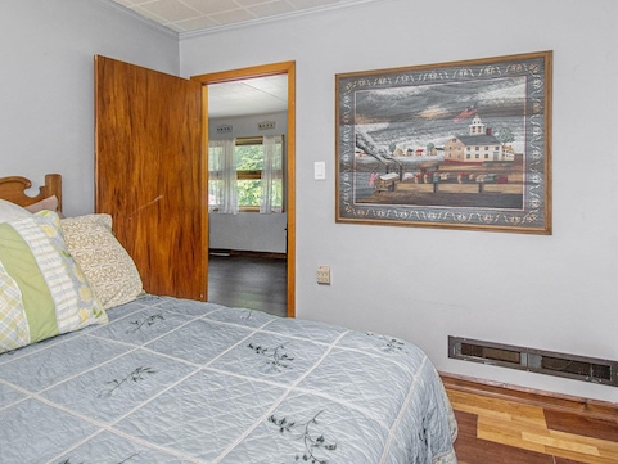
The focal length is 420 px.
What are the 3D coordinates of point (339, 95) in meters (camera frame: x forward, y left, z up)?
(2.74, -0.20, 0.91)

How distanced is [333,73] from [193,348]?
6.82 ft

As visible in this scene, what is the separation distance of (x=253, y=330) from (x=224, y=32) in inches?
97.5

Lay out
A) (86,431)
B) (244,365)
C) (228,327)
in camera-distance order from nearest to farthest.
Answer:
1. (86,431)
2. (244,365)
3. (228,327)

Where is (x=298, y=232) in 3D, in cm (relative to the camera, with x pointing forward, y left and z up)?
(298, 8, 0)

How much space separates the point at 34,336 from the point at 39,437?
0.58 m

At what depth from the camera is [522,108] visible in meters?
2.33

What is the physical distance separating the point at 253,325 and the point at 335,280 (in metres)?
1.30

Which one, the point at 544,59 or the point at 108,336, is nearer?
the point at 108,336

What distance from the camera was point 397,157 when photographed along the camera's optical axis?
2.62m

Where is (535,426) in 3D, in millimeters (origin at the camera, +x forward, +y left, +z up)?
(2187, -1136, -975)

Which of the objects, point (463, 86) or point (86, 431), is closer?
point (86, 431)

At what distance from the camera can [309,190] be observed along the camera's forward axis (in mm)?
2923

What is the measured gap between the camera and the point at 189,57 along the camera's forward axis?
3293 millimetres

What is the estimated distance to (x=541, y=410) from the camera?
2.33m

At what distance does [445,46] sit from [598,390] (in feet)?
6.85

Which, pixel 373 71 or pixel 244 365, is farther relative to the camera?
pixel 373 71

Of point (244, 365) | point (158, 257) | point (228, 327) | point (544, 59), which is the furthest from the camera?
point (158, 257)

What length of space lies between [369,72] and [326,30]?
46cm

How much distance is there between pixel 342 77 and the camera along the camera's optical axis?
2.73m

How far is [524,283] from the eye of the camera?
95.5 inches

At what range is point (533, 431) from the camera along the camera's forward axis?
214cm

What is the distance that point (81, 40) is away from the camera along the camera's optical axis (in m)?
2.47
